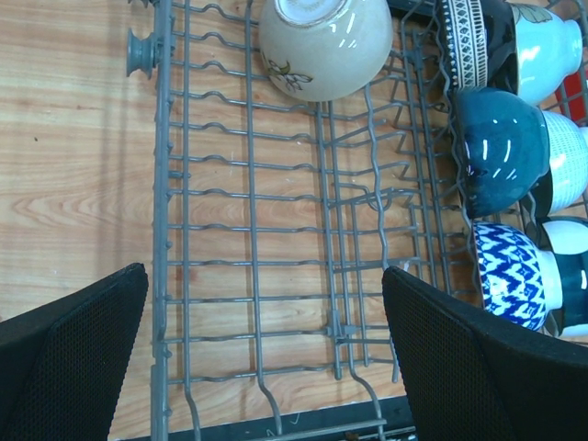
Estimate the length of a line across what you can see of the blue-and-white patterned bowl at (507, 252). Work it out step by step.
True size ≈ 4.7 cm
Opposite edges: (480, 280), (539, 271)
Size in pixels = sqrt((539 - 480)^2 + (280 - 271)^2) = 60 px
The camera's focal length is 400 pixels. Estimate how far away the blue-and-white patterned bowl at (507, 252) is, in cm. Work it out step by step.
Distance from the camera = focal length * true size / size in pixels = 400 * 4.7 / 60 = 31.3 cm
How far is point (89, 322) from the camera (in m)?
0.102
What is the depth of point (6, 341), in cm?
7.5
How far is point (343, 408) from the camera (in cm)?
33.6
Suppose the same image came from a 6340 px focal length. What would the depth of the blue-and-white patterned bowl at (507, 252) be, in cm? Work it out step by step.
Distance from the camera = focal length * true size / size in pixels = 6340 * 4.7 / 60 = 496.6 cm
